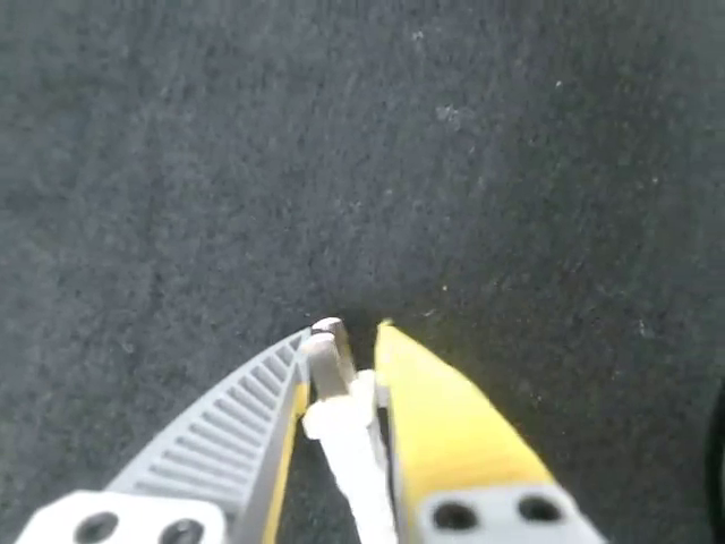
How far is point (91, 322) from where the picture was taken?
Around 11.7 cm

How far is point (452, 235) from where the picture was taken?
Around 12.2 cm

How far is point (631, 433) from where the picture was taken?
Around 13.0 cm

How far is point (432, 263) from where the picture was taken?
Around 12.2 cm

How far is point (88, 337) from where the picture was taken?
Around 11.8 cm

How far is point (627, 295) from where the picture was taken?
Around 12.6 cm

